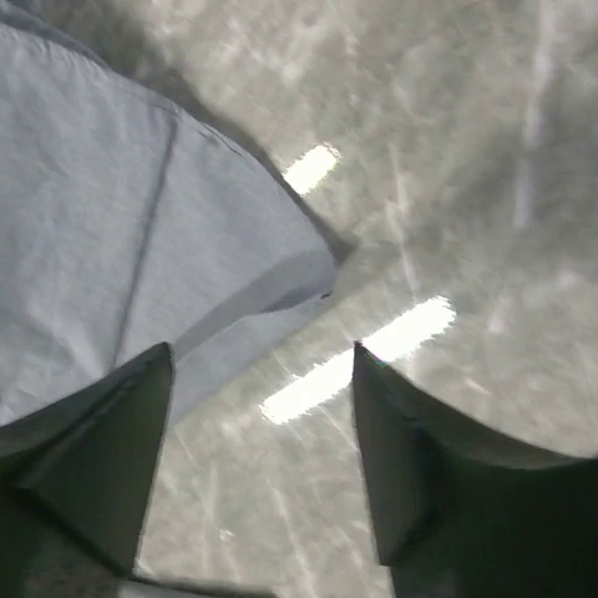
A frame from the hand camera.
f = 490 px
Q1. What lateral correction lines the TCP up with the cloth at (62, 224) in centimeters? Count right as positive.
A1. -11.1

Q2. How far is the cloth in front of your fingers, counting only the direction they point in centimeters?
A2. 11.6

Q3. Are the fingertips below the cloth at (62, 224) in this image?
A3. yes

